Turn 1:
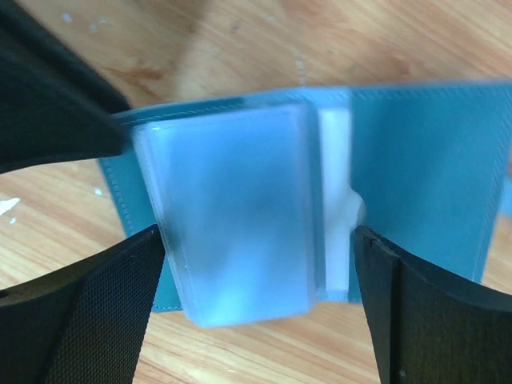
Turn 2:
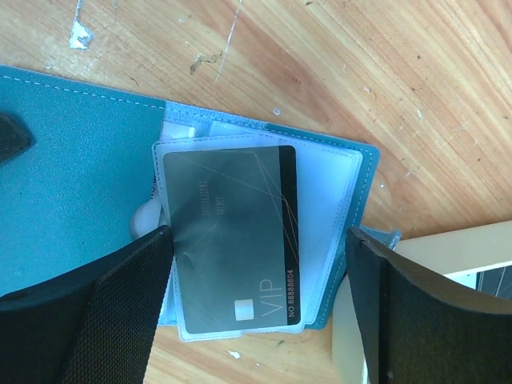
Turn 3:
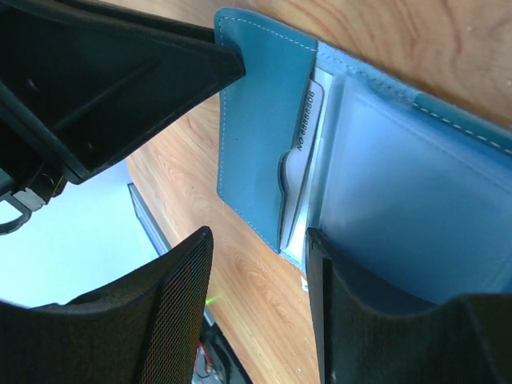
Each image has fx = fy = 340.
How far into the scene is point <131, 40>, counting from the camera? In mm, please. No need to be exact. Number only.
134
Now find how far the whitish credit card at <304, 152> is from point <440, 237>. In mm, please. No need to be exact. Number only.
61
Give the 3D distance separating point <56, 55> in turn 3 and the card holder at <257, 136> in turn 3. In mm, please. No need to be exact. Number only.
84
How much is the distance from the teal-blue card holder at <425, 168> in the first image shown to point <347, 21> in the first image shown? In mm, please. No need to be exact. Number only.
69
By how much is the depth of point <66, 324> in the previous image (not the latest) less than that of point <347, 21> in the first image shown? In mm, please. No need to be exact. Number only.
66
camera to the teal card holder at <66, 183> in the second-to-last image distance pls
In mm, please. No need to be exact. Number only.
142
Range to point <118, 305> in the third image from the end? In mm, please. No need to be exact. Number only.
106
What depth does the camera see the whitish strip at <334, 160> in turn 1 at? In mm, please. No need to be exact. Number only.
139
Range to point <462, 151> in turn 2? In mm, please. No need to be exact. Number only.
181
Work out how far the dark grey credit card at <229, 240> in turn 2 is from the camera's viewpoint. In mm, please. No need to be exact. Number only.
151
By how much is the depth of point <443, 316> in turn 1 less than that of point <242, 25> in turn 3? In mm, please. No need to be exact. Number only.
70
